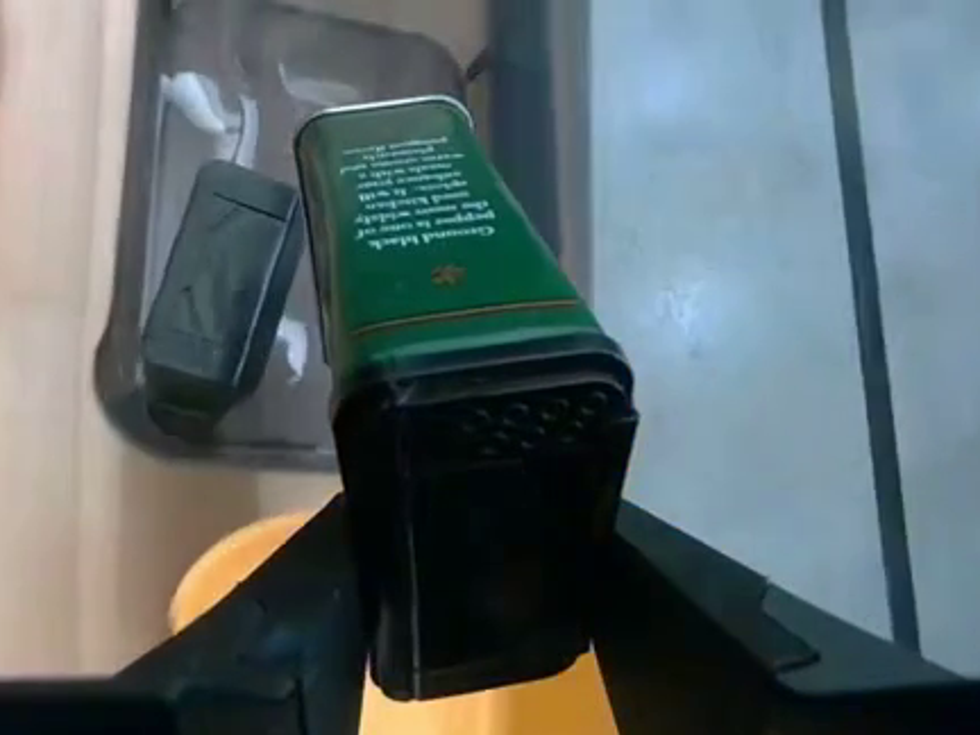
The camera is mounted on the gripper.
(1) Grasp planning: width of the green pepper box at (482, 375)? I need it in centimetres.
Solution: Looks like 3.0 cm.
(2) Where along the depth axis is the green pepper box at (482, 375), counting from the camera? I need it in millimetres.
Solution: 73 mm.
